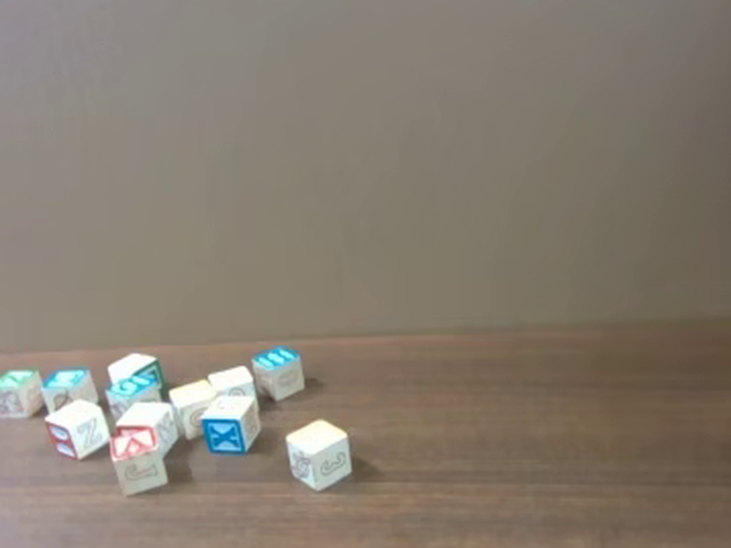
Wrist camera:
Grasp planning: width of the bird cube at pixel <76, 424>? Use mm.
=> 39
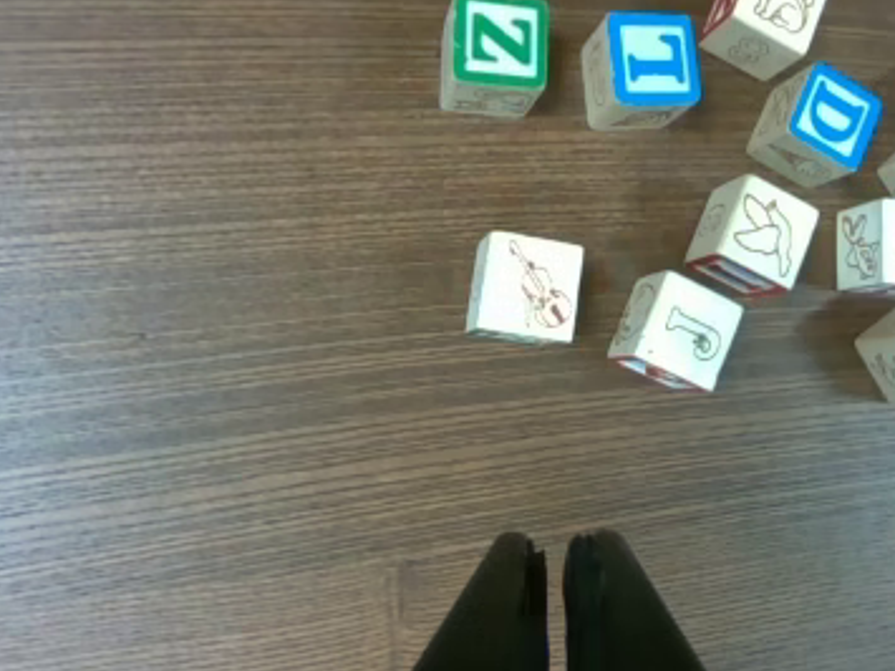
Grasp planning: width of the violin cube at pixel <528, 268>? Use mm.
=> 32
